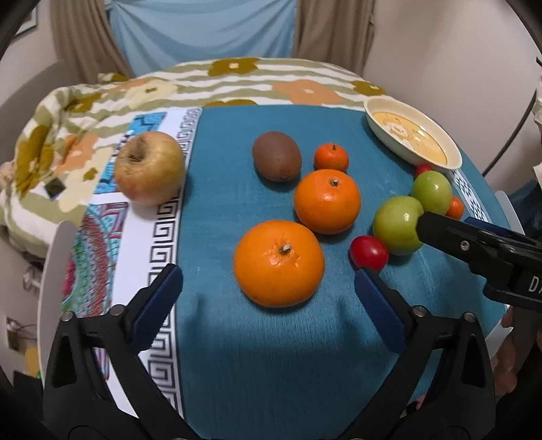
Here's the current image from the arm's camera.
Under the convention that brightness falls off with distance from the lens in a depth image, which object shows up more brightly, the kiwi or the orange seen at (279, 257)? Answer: the orange
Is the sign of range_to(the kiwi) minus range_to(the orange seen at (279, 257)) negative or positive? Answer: positive
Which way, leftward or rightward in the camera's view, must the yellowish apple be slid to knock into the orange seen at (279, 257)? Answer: rightward
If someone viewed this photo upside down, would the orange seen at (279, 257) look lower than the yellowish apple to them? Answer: no
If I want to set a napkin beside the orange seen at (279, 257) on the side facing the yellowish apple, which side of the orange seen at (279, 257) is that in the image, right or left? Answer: left
